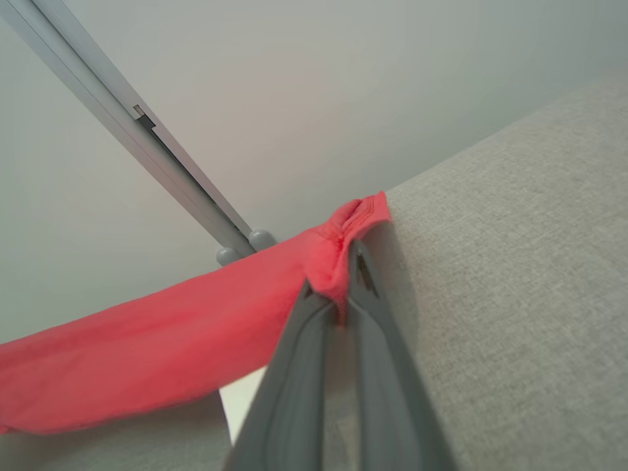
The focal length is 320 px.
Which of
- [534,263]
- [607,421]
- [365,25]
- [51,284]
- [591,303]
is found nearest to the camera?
[607,421]

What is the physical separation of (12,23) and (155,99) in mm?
170

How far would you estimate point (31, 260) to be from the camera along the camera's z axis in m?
0.576

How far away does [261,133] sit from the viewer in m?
0.499

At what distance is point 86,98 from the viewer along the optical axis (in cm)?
44.7

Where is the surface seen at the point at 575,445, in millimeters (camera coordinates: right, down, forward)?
(89, 72, 99)

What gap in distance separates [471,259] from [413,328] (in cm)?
5.4

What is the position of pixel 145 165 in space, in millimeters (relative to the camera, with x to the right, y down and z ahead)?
(-254, -107, 509)

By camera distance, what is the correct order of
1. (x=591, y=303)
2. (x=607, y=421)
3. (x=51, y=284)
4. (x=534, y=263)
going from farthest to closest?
1. (x=51, y=284)
2. (x=534, y=263)
3. (x=591, y=303)
4. (x=607, y=421)

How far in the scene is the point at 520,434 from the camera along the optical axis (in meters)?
0.109

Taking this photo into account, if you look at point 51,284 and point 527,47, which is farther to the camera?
point 51,284

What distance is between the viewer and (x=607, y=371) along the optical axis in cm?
10.8

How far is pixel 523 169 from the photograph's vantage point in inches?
8.38

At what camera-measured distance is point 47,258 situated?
579 mm

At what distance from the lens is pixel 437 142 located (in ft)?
1.744

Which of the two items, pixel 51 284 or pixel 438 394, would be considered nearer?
pixel 438 394

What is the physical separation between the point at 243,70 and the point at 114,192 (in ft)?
0.910

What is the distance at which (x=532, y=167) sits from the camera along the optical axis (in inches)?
8.27

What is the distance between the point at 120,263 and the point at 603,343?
669mm

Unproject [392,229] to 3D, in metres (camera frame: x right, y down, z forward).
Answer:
(0.058, -0.005, 0.234)

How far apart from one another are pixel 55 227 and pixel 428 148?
2.055ft

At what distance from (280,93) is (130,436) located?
1.392ft

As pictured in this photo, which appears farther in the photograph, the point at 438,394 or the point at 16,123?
the point at 16,123
